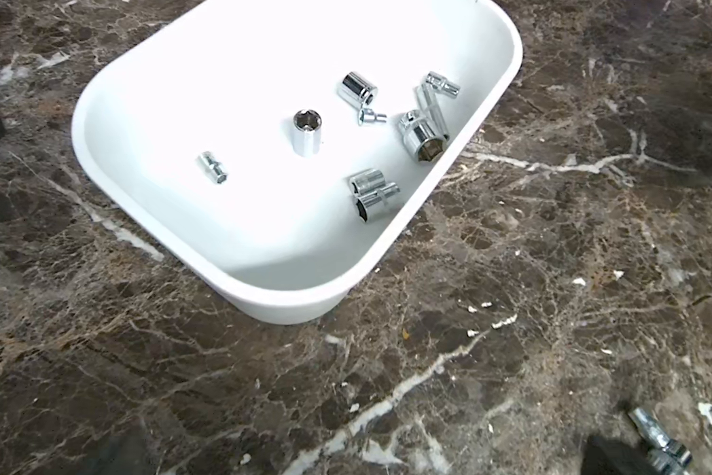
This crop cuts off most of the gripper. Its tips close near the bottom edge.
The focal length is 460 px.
Horizontally speaking, is the short chrome socket at (423, 141) right of the tool tip? -> yep
How far is the short chrome socket at (423, 141) in front of your fingers, counting only the direction they point? -> 0.221 meters
